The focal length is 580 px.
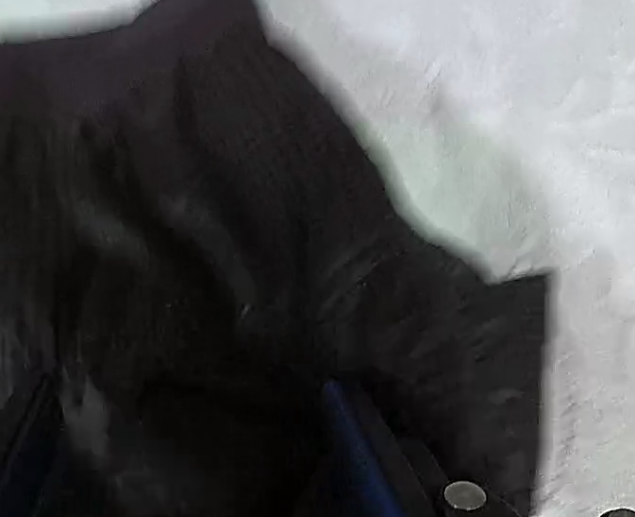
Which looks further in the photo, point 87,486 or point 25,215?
point 25,215

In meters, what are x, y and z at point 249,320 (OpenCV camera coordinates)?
(-0.017, 0.016, 0.145)

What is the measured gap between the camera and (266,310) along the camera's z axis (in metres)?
0.147

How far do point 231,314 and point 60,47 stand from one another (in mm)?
139

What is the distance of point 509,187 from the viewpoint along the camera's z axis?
201 mm

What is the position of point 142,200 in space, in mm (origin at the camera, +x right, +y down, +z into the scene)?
(-49, -16, 155)

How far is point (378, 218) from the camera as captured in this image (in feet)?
0.529

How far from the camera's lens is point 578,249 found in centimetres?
18.5

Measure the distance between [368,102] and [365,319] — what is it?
0.113m

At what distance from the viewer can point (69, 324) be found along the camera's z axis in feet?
0.448

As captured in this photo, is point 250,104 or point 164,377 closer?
point 164,377

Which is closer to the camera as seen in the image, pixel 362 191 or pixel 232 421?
pixel 232 421

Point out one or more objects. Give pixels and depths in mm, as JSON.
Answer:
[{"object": "dark grey knitted garment", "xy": [78, 224], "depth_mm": 152}]

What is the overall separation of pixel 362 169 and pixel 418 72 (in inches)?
3.36

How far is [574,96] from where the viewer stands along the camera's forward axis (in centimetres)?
21.6

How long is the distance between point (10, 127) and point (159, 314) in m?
0.093

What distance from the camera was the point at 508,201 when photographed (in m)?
0.198

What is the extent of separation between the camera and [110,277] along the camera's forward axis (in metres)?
0.144
